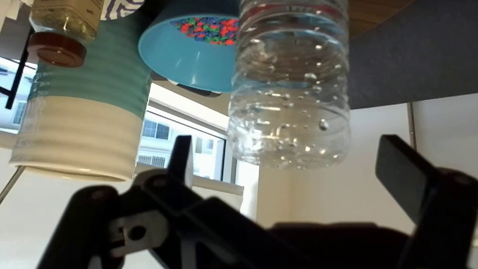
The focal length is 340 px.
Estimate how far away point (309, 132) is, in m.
0.164
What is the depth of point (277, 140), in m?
0.165
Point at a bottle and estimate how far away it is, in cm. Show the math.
Pixel: (289, 107)
Opposite edges: (236, 49), (347, 49)
Span in pixels = 347 - 236 = 111 px
Physical span ≈ 5.8 cm
Distance = focal length · physical span / span in pixels = 340 · 5.8 / 111 = 17.8 cm
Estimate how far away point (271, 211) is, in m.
1.306
